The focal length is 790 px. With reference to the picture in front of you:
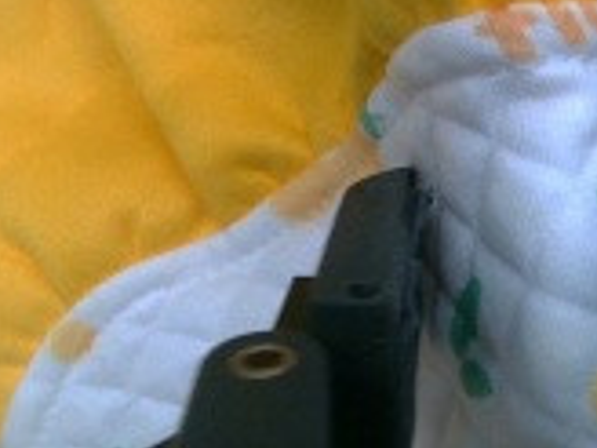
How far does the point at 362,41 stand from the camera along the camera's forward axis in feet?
0.322

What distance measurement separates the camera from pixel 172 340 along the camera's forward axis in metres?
0.131

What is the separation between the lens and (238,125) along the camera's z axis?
0.127 metres

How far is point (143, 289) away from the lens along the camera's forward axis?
133mm

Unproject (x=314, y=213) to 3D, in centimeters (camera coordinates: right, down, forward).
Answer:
(0.3, -0.2, 12.1)

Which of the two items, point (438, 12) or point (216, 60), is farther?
point (216, 60)

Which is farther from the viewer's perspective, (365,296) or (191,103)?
(191,103)

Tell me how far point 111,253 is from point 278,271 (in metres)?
0.033

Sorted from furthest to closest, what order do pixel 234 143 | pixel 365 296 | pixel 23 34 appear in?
pixel 23 34 → pixel 234 143 → pixel 365 296

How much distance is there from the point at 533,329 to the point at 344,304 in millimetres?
23

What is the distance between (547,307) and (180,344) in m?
0.069

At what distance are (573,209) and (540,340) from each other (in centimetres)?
1.4

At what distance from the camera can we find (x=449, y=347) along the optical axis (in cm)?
8.2

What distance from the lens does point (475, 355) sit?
0.257 ft

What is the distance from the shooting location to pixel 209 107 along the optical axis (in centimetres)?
12.8

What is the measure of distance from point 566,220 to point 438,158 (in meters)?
0.015

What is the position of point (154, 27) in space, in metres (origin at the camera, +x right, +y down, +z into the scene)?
(-0.022, -0.032, 0.132)

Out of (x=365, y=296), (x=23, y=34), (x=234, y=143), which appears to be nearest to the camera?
(x=365, y=296)

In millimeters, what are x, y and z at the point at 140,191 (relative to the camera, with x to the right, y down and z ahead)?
(-25, -6, 136)

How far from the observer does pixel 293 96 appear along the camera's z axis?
124 millimetres

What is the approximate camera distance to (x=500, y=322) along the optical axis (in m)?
0.081

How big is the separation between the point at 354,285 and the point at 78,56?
0.310ft
